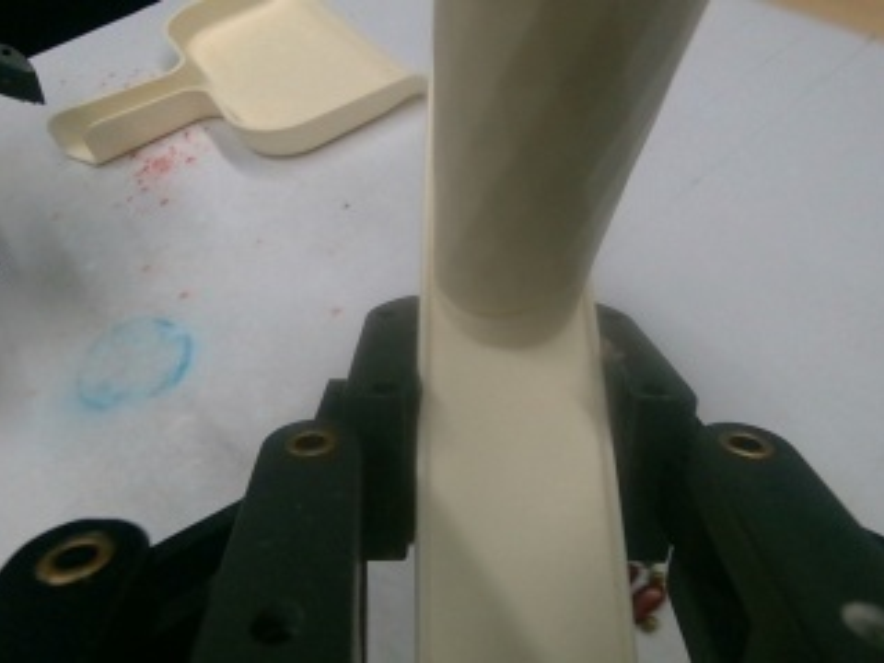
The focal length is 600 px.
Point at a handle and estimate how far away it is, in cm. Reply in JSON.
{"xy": [117, 122], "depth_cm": 32.0}
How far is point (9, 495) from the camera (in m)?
0.22
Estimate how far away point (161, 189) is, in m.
0.31
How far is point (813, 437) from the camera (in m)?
0.20
